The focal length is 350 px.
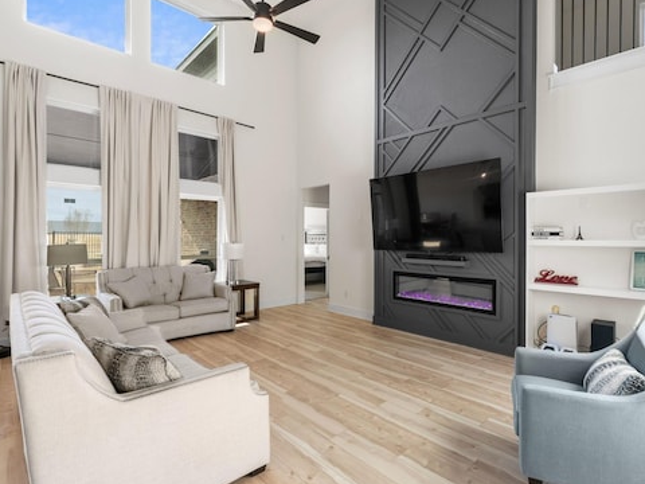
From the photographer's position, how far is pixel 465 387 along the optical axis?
2.94 meters

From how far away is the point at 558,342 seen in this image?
3426 mm

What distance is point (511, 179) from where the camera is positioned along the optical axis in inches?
147

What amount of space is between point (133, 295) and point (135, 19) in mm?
3953

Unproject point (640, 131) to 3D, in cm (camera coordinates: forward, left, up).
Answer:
(312, -304, 106)

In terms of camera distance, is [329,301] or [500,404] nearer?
[500,404]

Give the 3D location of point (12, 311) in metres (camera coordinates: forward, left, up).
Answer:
(2.18, 1.81, -0.41)

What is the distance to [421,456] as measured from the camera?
204cm

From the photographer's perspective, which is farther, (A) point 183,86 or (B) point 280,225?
(B) point 280,225

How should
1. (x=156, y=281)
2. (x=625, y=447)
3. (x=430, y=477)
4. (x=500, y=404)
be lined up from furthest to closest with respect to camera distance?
(x=156, y=281) > (x=500, y=404) > (x=430, y=477) > (x=625, y=447)

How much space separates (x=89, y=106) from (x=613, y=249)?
649 cm

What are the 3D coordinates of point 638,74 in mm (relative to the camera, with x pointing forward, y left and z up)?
(3119, -3029, 1598)

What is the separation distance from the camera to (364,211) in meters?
5.57

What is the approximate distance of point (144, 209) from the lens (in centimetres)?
512

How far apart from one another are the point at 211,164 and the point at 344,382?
4.39 meters

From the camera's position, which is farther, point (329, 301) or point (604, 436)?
point (329, 301)

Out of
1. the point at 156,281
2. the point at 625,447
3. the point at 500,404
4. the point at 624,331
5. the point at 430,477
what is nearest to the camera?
the point at 625,447

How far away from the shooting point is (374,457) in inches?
80.8

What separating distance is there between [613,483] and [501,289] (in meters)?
2.58

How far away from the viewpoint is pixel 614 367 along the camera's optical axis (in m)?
1.64

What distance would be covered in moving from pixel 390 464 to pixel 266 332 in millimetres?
3057

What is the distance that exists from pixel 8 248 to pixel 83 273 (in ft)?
2.95

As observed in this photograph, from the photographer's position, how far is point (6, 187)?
424 cm
